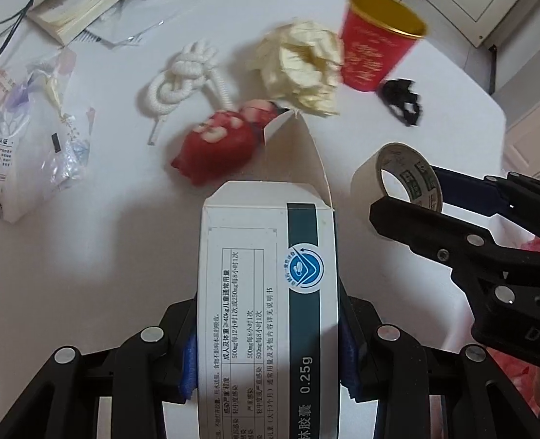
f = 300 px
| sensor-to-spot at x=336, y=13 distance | 29 centimetres |
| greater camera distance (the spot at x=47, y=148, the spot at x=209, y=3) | the spot at x=209, y=3 |
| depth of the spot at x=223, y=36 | 24 centimetres |
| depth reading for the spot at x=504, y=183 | 12 centimetres |
